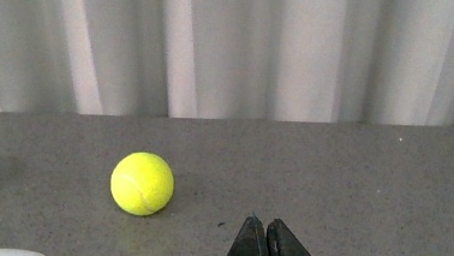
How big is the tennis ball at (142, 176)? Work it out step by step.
Physical span ~ 6.7 cm
Opposite edges: (142, 153), (142, 215)
Apparent span = 215 - 153 = 62 px
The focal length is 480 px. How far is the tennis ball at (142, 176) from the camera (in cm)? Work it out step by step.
Depth = focal length * physical span / apparent span = 480 * 6.7 / 62 = 51.9 cm
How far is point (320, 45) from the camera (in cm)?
66.1
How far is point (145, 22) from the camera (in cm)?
68.9
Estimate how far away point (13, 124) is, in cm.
71.7
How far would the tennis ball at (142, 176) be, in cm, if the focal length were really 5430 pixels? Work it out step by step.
Depth = focal length * physical span / apparent span = 5430 * 6.7 / 62 = 586.8 cm
